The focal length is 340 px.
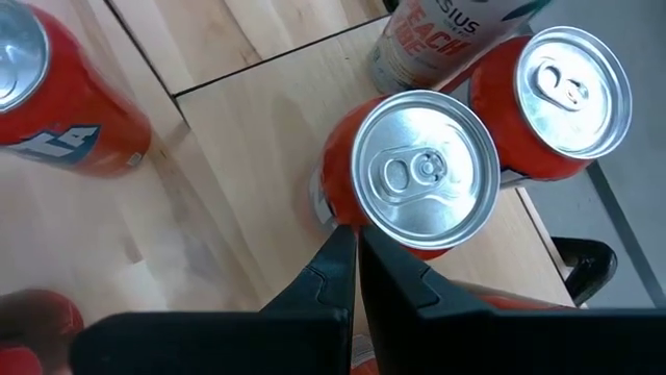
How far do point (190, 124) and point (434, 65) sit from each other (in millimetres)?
153

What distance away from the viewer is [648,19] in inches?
61.46

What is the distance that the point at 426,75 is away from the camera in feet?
0.661

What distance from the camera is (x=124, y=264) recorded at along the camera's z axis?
0.239 m

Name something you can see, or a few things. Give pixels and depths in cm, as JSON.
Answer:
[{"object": "white can", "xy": [447, 30], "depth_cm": 16.2}, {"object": "orange can", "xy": [426, 171], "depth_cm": 11.3}, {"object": "shelf", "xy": [260, 156], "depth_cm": 22.4}]

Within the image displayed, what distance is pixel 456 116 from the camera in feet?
0.388

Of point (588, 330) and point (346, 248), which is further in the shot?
point (346, 248)

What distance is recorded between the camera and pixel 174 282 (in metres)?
0.244

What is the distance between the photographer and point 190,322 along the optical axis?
0.034 metres

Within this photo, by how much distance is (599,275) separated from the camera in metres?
0.277

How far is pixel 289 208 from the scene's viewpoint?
0.223m

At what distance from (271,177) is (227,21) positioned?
148mm

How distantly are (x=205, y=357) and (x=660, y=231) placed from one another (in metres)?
1.957

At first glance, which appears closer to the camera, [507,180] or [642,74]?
[507,180]

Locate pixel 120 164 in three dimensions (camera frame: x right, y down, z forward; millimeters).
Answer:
(-140, -14, 224)

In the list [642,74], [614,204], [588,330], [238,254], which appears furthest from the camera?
[642,74]

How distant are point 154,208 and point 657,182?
1.932 metres

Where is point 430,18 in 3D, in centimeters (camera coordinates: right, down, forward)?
(4.8, -8.1, 16.4)
